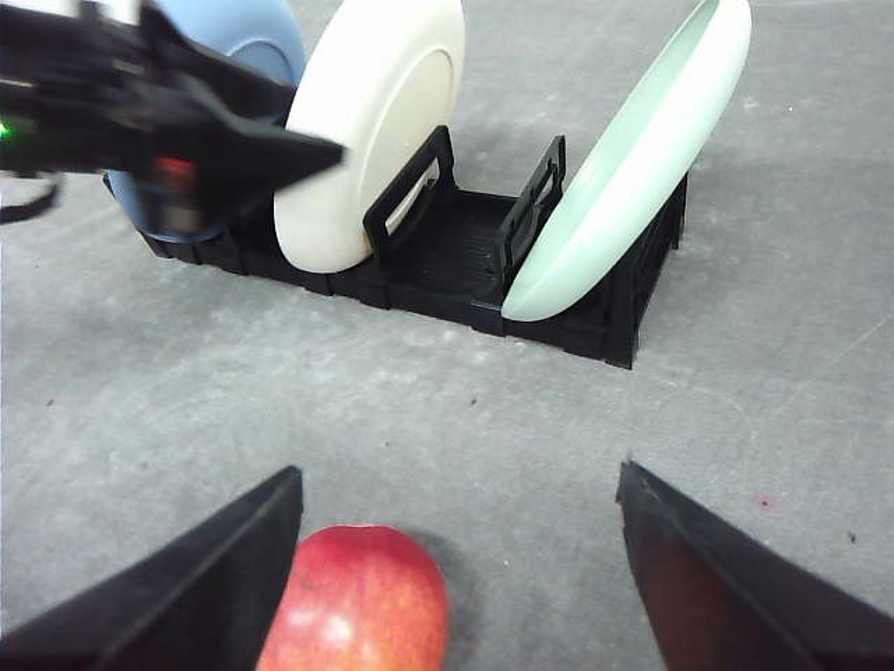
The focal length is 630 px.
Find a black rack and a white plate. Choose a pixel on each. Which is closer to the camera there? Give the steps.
Black rack: pixel (449, 266), depth ≈ 44.2 cm
White plate: pixel (383, 73), depth ≈ 32.2 cm
Depths: 32.2 < 44.2
Answer: white plate
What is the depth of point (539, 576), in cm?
29.8
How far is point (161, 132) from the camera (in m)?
0.273
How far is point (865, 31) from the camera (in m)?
0.540
